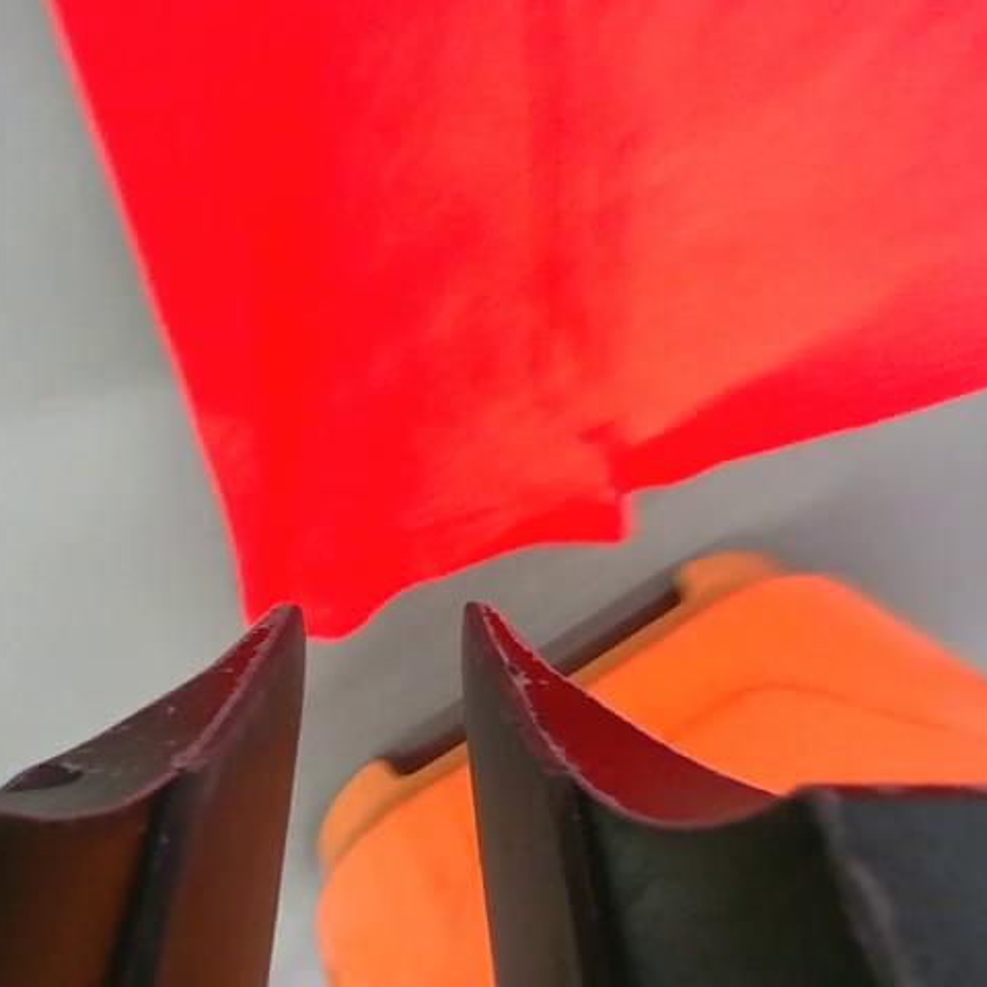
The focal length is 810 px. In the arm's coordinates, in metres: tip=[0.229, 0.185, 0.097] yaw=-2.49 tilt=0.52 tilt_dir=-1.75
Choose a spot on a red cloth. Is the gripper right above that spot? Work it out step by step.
Red cloth: pixel (498, 266)
Going straight down, the gripper lands at: (268, 437)
Error right in the image ≈ 0.064 m
Error up in the image ≈ 0.039 m
Image right, in the arm's axes = (cos(yaw), sin(yaw)) = (cos(-2.49), sin(-2.49)) = (-0.795, -0.606)
Image up, in the arm's axes = (-sin(yaw), cos(yaw)) = (0.606, -0.795)
Move = error right × image right + error up × image up = 0.064 × (-0.795, -0.606) + 0.039 × (0.606, -0.795) = (-0.027, -0.070) m
Target = tip + move = (0.229, 0.185) + (-0.027, -0.070) = (0.202, 0.115) m
Length of the move = √((-0.027)² + (-0.070)²) = 0.075 m
Lined up (within 0.02 m)? 0.075 ≥ 0.02, so no
